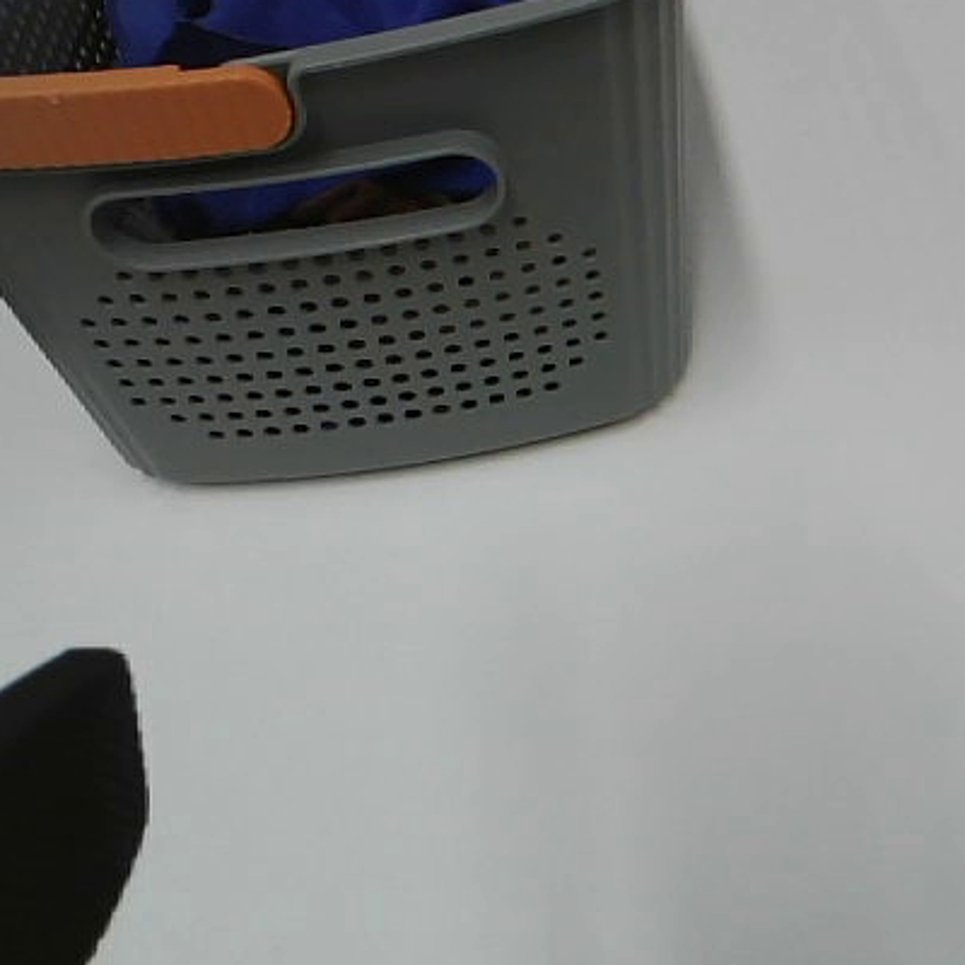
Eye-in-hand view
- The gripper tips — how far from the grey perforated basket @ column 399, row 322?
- Looks like 11.2 inches.
